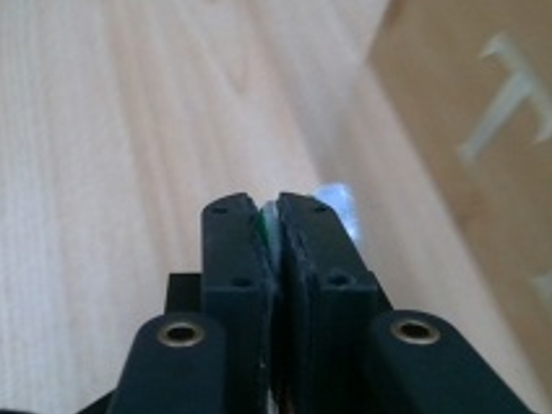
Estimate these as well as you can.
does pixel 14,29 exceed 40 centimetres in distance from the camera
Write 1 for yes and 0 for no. 0
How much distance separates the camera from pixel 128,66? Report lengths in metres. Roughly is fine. 0.20 metres.
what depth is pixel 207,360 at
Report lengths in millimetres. 63 millimetres.
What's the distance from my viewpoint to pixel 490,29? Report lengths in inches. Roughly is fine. 6 inches.
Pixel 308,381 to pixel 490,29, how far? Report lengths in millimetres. 117 millimetres.
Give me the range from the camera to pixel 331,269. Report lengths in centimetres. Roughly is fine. 8 centimetres.
